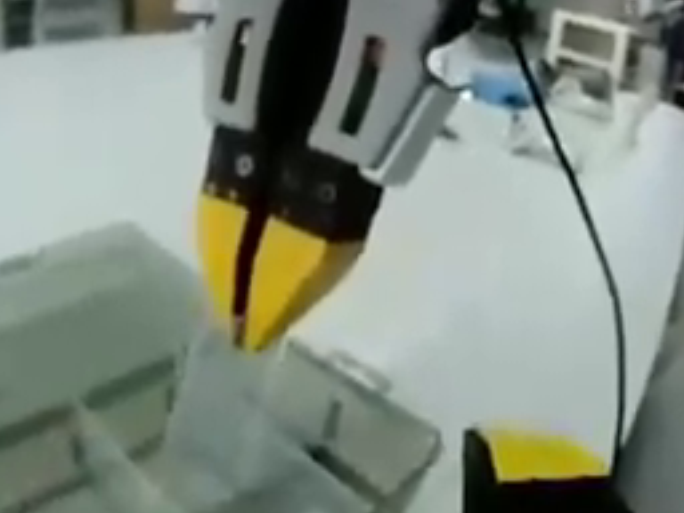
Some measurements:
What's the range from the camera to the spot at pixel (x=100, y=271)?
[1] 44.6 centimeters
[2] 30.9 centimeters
2
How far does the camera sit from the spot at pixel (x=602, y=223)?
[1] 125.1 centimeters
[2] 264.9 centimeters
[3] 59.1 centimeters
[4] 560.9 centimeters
3
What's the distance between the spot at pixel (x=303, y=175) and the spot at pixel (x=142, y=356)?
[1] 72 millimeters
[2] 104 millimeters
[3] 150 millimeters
3
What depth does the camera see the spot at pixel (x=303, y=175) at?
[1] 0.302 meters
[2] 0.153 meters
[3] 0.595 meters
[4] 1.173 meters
2
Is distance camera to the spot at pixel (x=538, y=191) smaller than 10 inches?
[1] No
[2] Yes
1
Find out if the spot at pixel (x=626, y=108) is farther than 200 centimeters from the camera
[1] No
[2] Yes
1
